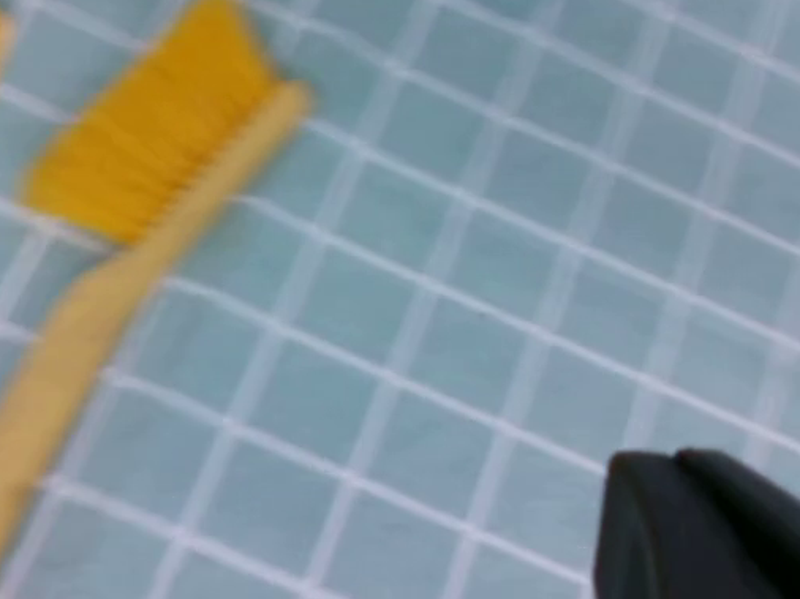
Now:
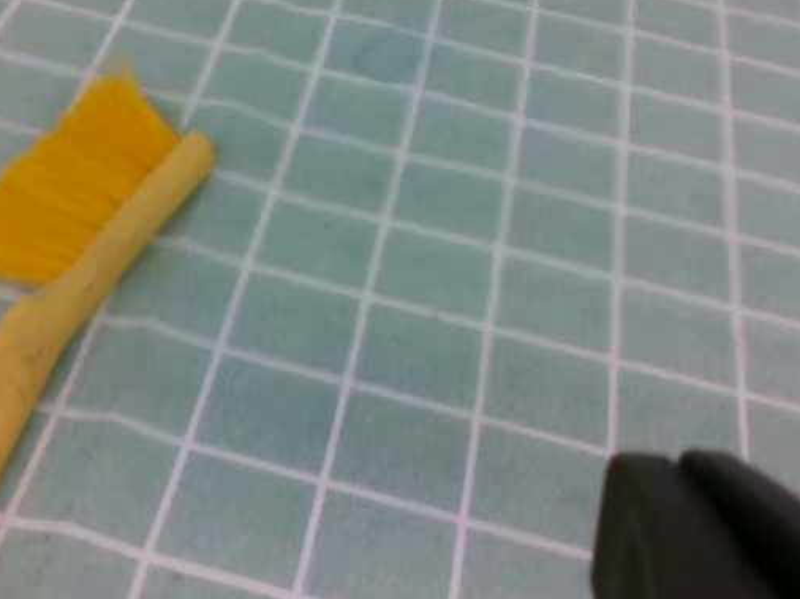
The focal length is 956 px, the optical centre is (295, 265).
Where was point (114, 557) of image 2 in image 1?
[153, 534]
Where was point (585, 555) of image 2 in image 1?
[578, 584]
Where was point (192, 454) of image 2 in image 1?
[234, 437]
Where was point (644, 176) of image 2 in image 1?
[751, 178]
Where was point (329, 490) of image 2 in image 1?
[356, 488]
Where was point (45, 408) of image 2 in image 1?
[105, 374]
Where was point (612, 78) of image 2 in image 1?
[751, 45]
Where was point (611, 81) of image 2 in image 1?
[749, 49]
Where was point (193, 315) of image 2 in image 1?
[258, 287]
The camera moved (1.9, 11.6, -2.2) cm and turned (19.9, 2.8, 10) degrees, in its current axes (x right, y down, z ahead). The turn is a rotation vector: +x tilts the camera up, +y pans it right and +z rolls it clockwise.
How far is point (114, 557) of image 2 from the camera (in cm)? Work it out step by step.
Same point in image 1: (153, 534)
Lens distortion: small
With the camera's turn undone = (153, 534) rotated by (-19.9, -2.8, -10) degrees = (165, 984)
Parallax in y = 984 − 557 = 427 px
Pixels from centre = 984 − 265 = 719 px
Depth = (focal length × move down − pixels from centre × move ahead) / parallax = (956 × 11.6 − 719 × (-2.2)) / 427 = (11089.6 − (-1581.8)) / 427 = 12671.4 / 427 = 29.7 cm
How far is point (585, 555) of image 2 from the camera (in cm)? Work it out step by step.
Same point in image 1: (578, 584)
Lens distortion: small
With the camera's turn undone = (578, 584) rotated by (-19.9, -2.8, -10) degrees = (669, 943)
Parallax in y = 943 − 555 = 388 px
Pixels from centre = 943 − 265 = 678 px
Depth = (focal length × move down − pixels from centre × move ahead) / parallax = (956 × 11.6 − 678 × (-2.2)) / 388 = (11089.6 − (-1491.6)) / 388 = 12581.2 / 388 = 32.4 cm
